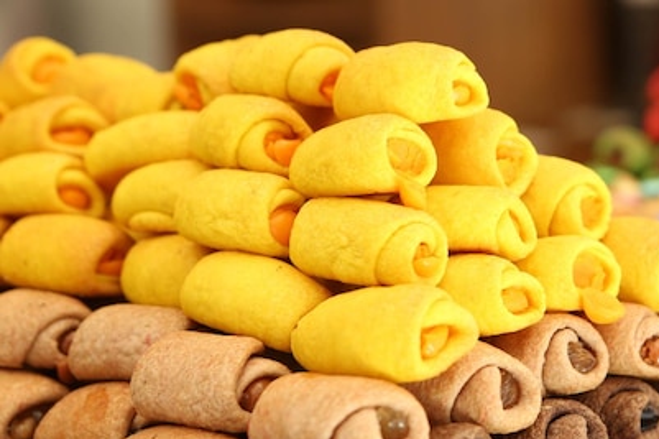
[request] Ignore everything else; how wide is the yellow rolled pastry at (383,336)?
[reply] 0.03 m
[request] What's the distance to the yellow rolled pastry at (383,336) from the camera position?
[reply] 0.62 m
